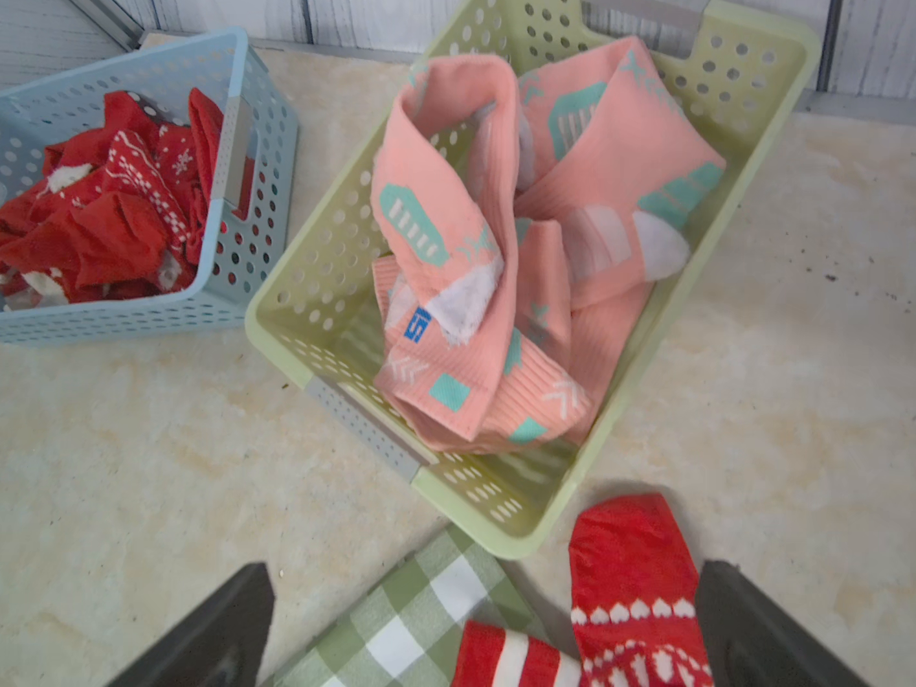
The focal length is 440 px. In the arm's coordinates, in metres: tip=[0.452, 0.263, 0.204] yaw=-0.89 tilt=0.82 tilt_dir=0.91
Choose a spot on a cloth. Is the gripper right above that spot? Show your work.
Cloth: at (394, 642)
Spot straight below the gripper: (548, 527)
Offset right in the picture: about -0.098 m
Offset up in the picture: about -0.064 m
Picture right, in the arm's axes = (cos(yaw), sin(yaw)) = (cos(-0.89), sin(-0.89)) = (0.629, -0.777)
Picture up, in the arm's axes = (-sin(yaw), cos(yaw)) = (0.777, 0.629)
Move = offset right * picture right + offset up * picture up = -0.098 * (0.629, -0.777) + (-0.064) * (0.777, 0.629) = (-0.111, 0.036) m
New position = tip + move = (0.452, 0.263) + (-0.111, 0.036) = (0.341, 0.299) m
Distance to move = sqrt((-0.111)^2 + 0.036^2) = 0.117 m
Lined up (within 0.02 m)? 0.117 >= 0.02, so no
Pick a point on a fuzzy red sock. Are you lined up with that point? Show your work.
Fuzzy red sock: at (632, 566)
Spot straight below the gripper: (548, 527)
Offset right in the picture: about 0.037 m
Offset up in the picture: about -0.022 m
Picture right, in the arm's axes = (cos(yaw), sin(yaw)) = (cos(-0.89), sin(-0.89)) = (0.629, -0.777)
Picture up, in the arm's axes = (-sin(yaw), cos(yaw)) = (0.777, 0.629)
Move = offset right * picture right + offset up * picture up = 0.037 * (0.629, -0.777) + (-0.022) * (0.777, 0.629) = (0.006, -0.043) m
New position = tip + move = (0.452, 0.263) + (0.006, -0.043) = (0.458, 0.220) m
Distance to move = sqrt(0.006^2 + (-0.043)^2) = 0.043 m
Lined up (within 0.02 m)? 0.043 >= 0.02, so no
